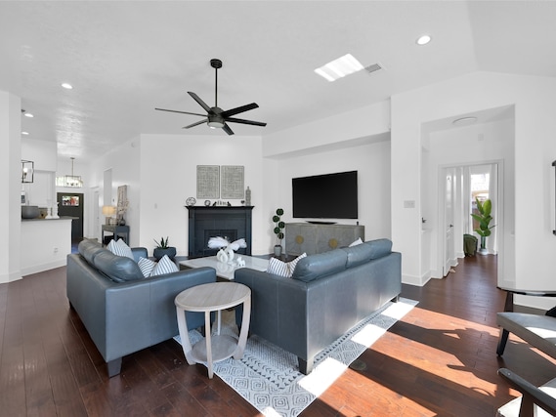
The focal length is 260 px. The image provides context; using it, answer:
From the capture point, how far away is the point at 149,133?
20.9 ft

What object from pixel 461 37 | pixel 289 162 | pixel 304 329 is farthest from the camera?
pixel 289 162

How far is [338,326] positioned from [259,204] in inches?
185

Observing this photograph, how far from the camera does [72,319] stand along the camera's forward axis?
3001 millimetres

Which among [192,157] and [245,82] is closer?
[245,82]

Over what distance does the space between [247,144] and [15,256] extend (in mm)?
4847

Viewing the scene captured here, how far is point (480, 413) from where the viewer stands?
1500mm

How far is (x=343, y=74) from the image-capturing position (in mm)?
3581

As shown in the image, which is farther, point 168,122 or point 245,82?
point 168,122

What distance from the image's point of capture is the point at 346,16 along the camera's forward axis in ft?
8.05

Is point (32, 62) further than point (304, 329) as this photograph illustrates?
Yes

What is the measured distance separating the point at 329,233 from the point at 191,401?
4364 millimetres

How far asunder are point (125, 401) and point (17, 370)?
43.0 inches

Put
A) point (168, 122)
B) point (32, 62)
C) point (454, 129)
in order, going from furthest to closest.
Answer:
1. point (168, 122)
2. point (454, 129)
3. point (32, 62)

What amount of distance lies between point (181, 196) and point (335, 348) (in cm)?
536

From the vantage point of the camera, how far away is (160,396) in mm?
1726

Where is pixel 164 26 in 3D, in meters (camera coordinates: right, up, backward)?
(-1.15, 1.85, -2.67)

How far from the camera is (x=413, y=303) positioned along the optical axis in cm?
325

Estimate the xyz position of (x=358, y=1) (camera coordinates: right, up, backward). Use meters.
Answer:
(0.73, 1.86, -2.26)

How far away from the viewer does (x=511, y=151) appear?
3.68m

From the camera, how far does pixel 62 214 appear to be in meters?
10.2

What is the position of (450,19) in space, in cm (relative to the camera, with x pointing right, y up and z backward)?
(169, 185, -241)

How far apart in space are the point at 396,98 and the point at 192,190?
492 centimetres
